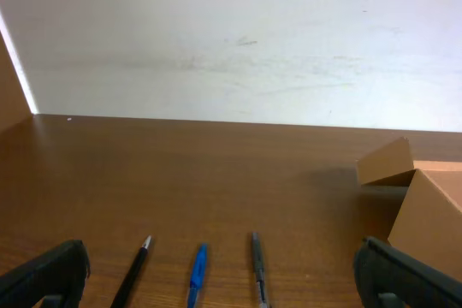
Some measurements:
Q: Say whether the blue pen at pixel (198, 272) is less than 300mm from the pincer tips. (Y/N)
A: Y
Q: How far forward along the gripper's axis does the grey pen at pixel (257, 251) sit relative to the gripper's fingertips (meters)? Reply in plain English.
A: The remaining forward travel before the fingers are even with the grey pen at pixel (257, 251) is 0.16m.
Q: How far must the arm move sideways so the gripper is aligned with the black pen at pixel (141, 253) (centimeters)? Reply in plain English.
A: Lining my fingers up with the black pen at pixel (141, 253) takes a sideways move of 9cm left.
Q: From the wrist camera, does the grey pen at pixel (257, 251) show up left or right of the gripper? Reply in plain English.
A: In the photo, the grey pen at pixel (257, 251) is found to the right of the gripper.
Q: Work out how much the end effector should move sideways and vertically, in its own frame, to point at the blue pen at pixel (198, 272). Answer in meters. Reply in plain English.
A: In the gripper's own frame, pointing the fingers straight at the blue pen at pixel (198, 272) calls for a shift of 0.03m left and 0.16m down.
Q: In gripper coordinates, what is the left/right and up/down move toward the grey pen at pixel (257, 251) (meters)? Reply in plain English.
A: To line the gripper up with the grey pen at pixel (257, 251) in its own frame, it should move 0.04m right and 0.16m down.
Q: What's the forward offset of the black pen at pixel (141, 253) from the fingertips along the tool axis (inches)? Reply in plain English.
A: The black pen at pixel (141, 253) lies ahead of the gripper tips, along the gripper axis, by 6in.
